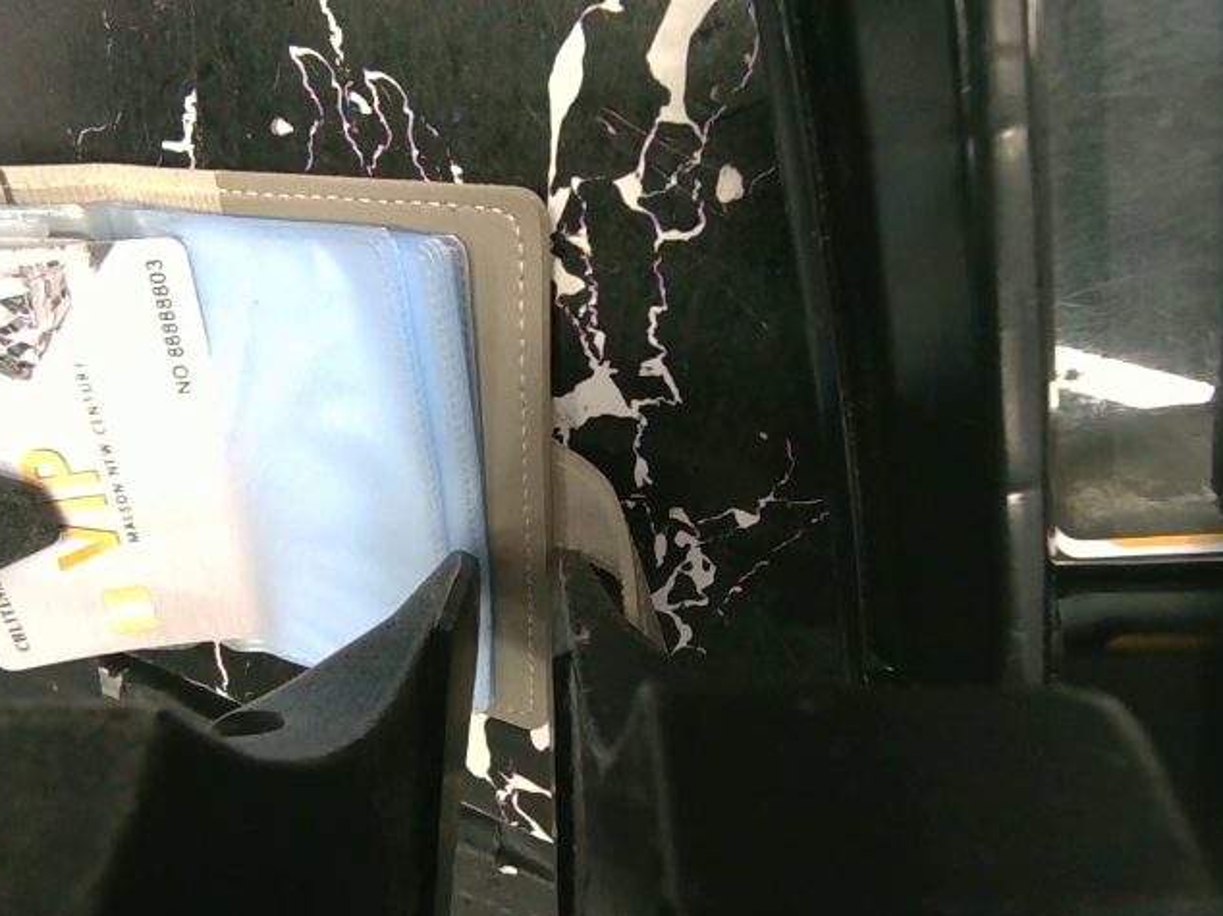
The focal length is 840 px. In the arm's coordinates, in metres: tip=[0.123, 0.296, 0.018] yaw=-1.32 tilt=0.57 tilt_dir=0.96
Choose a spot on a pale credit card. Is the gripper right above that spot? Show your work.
Pale credit card: pixel (26, 351)
Where the gripper would land: (510, 568)
Gap right in the image ~ -0.080 m
Gap up in the image ~ 0.038 m
Image right, in the arm's axes = (cos(yaw), sin(yaw)) = (cos(-1.32), sin(-1.32)) = (0.248, -0.969)
Image up, in the arm's axes = (-sin(yaw), cos(yaw)) = (0.969, 0.248)
Move = gap right * image right + gap up * image up = -0.080 * (0.248, -0.969) + 0.038 * (0.969, 0.248) = (0.017, 0.087) m
Target = tip + move = (0.123, 0.296) + (0.017, 0.087) = (0.140, 0.383) m
Length of the move = sqrt(0.017**2 + 0.087**2) = 0.089 m
Lined up (within 0.02 m)? 0.089 >= 0.02, so no
